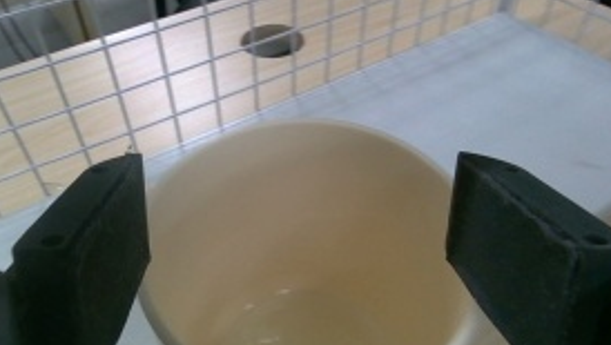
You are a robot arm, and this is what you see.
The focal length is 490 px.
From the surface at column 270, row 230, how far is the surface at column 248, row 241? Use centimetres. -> That's roughly 0.9 centimetres.
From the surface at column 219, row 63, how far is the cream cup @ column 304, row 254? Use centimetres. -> That's roughly 19.9 centimetres.
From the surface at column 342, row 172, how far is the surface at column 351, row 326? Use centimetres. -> That's roughly 6.5 centimetres.
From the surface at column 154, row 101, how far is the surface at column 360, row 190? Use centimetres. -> That's roughly 19.3 centimetres.
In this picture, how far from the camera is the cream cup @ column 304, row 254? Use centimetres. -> The depth is 18.2 centimetres.
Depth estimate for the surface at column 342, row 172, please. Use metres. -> Depth: 0.157 metres.
